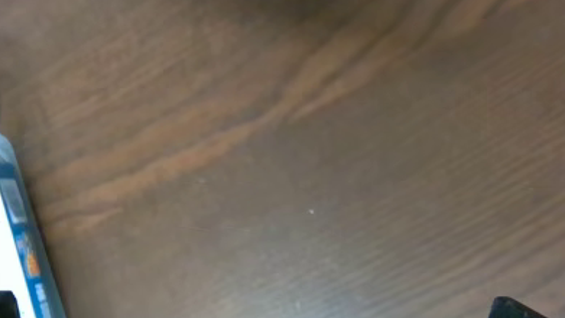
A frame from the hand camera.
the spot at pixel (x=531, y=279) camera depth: 29.9 centimeters.
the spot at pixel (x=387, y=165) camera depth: 31.5 centimeters.
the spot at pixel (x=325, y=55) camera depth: 32.5 centimeters.
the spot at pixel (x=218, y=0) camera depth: 33.8 centimeters.
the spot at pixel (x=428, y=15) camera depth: 31.9 centimeters.
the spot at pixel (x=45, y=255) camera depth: 33.4 centimeters.
